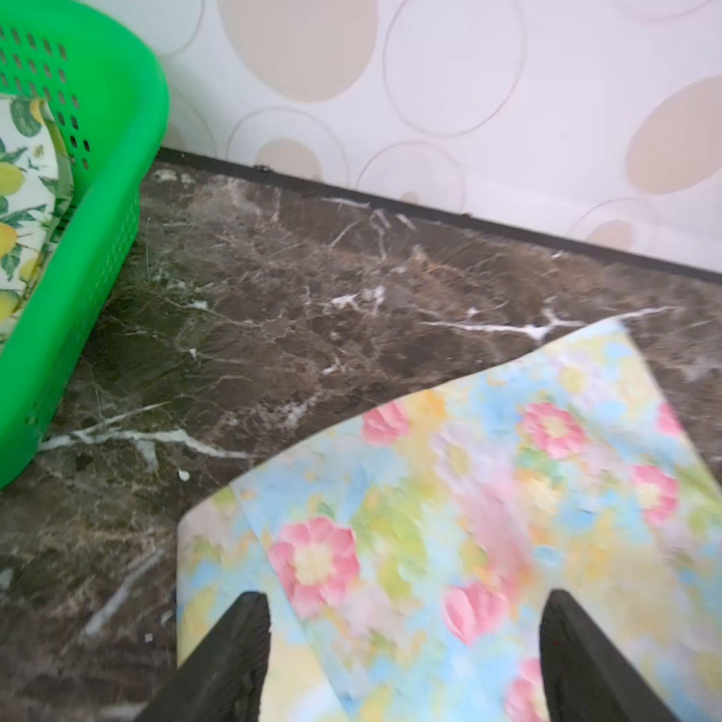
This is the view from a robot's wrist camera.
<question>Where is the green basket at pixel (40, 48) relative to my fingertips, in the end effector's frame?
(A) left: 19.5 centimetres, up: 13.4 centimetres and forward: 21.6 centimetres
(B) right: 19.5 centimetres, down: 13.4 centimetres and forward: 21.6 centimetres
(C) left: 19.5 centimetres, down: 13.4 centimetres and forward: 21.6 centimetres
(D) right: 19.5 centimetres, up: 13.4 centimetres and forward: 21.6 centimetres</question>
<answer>(A) left: 19.5 centimetres, up: 13.4 centimetres and forward: 21.6 centimetres</answer>
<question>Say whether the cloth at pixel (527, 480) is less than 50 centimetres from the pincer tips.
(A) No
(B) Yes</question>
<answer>(B) Yes</answer>
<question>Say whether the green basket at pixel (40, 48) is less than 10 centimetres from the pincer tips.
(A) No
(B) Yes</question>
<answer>(A) No</answer>
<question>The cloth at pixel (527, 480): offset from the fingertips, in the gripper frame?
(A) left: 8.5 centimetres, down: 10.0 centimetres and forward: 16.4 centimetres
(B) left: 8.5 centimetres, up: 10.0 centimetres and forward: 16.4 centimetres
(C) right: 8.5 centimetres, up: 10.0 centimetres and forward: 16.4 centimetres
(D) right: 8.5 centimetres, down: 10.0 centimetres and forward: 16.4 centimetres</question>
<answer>(D) right: 8.5 centimetres, down: 10.0 centimetres and forward: 16.4 centimetres</answer>
